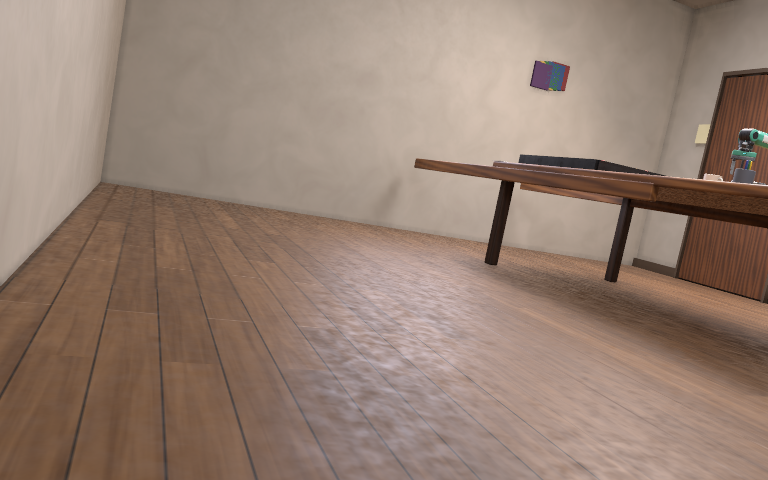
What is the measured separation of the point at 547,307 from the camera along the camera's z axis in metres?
3.011

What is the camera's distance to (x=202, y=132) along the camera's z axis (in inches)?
203.89

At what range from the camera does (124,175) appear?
16.465ft

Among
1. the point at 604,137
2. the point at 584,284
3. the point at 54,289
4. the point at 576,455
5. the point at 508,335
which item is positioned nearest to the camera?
the point at 576,455

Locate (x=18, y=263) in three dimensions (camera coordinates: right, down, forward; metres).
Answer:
(-1.112, 0.071, 1.852)

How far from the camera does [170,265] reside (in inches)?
90.80

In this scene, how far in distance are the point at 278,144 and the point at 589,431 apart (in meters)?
4.456

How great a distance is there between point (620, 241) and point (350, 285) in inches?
116.15

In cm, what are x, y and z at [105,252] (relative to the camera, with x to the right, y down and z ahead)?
(-105.9, 4.8, 231.5)

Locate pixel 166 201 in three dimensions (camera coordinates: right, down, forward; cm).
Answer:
(-159.1, -28.2, 445.3)

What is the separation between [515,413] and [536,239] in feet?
17.504

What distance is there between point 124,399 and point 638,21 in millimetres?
6873

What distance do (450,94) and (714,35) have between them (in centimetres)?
305.7

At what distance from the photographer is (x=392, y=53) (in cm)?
565.6

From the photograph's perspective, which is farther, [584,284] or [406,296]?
[584,284]

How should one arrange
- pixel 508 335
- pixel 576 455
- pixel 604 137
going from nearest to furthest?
pixel 576 455 → pixel 508 335 → pixel 604 137

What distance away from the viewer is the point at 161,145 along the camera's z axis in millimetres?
5081

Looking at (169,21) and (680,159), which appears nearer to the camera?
(169,21)

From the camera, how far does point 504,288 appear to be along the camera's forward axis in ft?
11.056

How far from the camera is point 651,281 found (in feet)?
18.237

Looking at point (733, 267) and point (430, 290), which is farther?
point (733, 267)

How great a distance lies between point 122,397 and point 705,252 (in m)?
6.311

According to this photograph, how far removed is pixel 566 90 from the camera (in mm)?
6393
